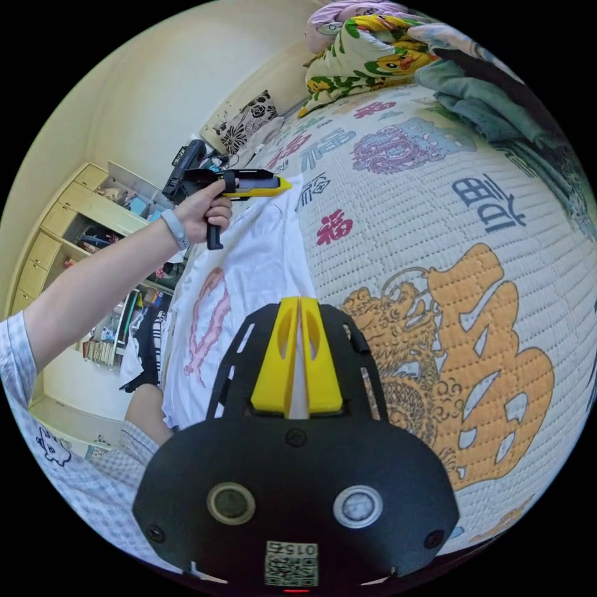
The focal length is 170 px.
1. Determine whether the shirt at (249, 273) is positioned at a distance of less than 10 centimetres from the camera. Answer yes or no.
no
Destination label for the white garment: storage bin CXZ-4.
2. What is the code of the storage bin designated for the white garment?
The designated storage bin is CXZ-4.
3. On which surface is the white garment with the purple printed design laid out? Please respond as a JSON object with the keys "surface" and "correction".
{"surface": "bed", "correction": "The printed design on the white garment is reddish-pink, not purple."}
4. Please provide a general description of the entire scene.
The photograph is a fisheye view of a bedroom, in which a person holds a gripper over a bed with a patterned quilted cover. A white garment with a printed design lies on the bed, and further fabrics and pillows are gathered toward its far end and side. Wooden shelving filled with assorted belongings stands against the wall in the background.
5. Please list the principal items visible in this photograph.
Grippers, bed, white garment, pillows, clothing, shelves
